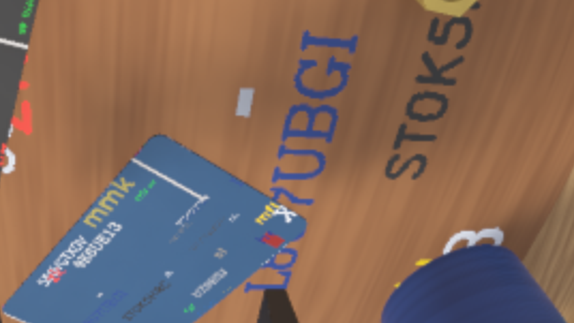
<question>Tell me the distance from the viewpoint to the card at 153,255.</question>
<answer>16.6 centimeters</answer>
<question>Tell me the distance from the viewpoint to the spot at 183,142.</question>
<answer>14.5 centimeters</answer>
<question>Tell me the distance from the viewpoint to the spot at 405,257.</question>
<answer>18.9 centimeters</answer>
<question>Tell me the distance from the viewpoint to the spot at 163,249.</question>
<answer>16.5 centimeters</answer>
